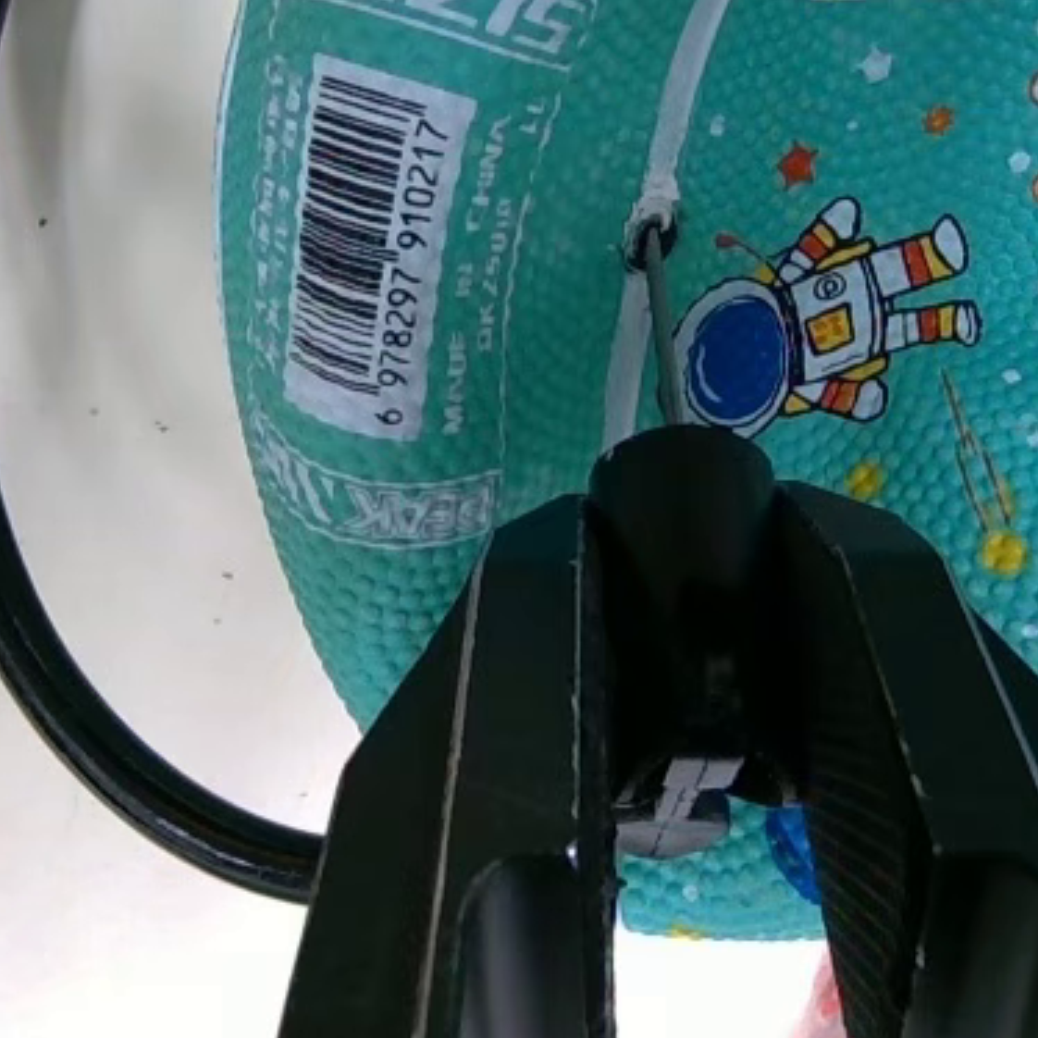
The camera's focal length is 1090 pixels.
What size is the white barcode label located at (367, 215) along its longest edge in meters? Digits only. 0.033
How wide do my fingers need to spread to hold the white barcode label located at (367, 215) in meters? Digits only. 0.013
I'd like the distance from the camera to the white barcode label located at (367, 215). I need it in meters. Digits only. 0.101
